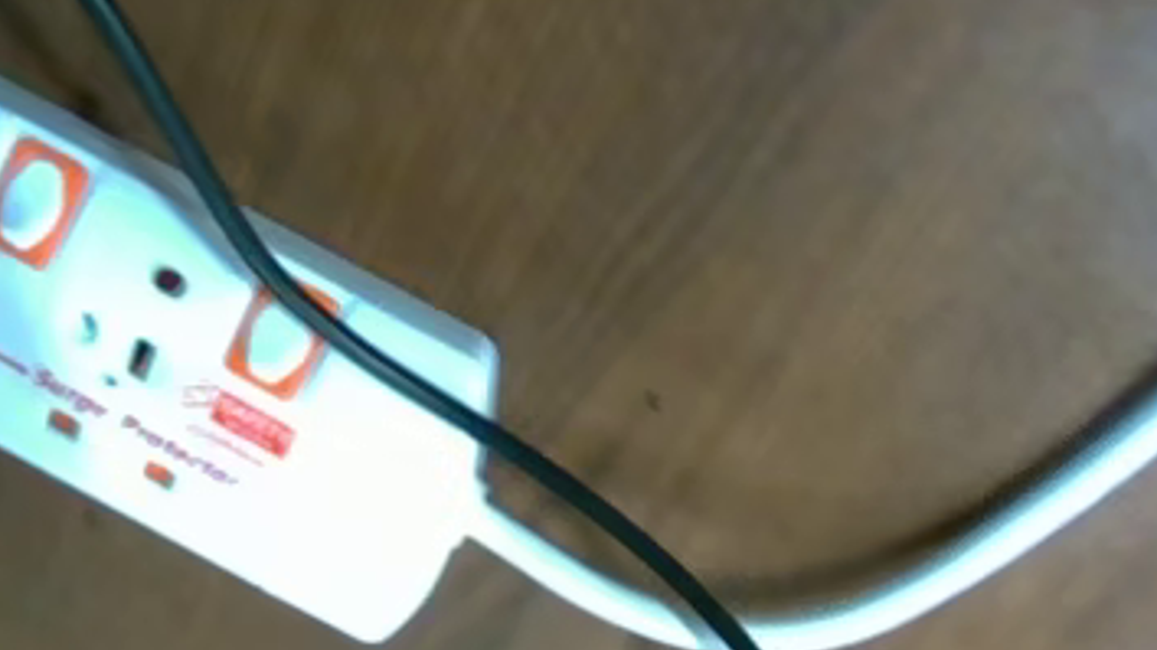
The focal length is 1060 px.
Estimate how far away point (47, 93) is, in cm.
21.8
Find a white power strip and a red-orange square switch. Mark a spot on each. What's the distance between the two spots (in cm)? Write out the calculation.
White power strip: pixel (83, 321), depth: about 20.9 cm
Red-orange square switch: pixel (37, 191), depth: about 20.1 cm
Gap in the image plane: about 2.5 cm
Depth gap = 20.9 - 20.1 = 0.8 cm
Total distance = sqrt(gap in the image plane^2 + depth gap^2) = sqrt(2.5^2 + 0.8^2) = 2.6 cm
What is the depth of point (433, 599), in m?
0.247
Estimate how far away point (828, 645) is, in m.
0.221
